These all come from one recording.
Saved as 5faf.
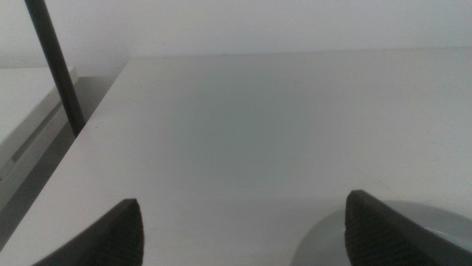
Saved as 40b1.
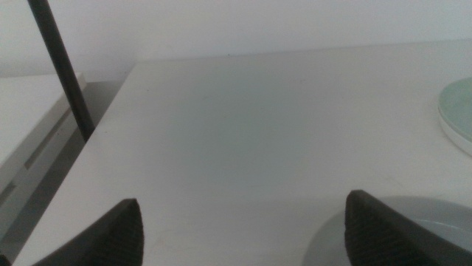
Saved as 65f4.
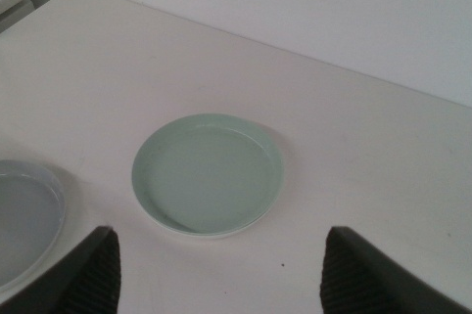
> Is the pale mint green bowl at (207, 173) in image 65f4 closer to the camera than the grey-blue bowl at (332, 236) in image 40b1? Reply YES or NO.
NO
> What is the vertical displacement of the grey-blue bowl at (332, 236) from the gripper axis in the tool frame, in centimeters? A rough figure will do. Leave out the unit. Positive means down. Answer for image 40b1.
+10
